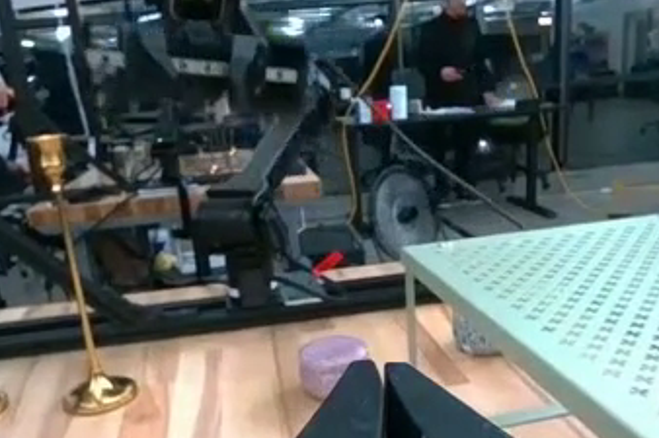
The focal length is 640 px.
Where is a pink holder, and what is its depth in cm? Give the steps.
Pixel: (328, 353)
Opposite edges: (303, 382), (352, 337)
Size in the image = √((352 − 303)² + (382 − 337)²) = 67 px
Real size ≈ 5.8 cm
Depth = focal length × real size ÷ size in the image = 640 × 5.8 ÷ 67 = 55.4 cm
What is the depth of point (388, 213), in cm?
351.8
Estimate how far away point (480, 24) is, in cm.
432.2
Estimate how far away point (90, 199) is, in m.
1.660
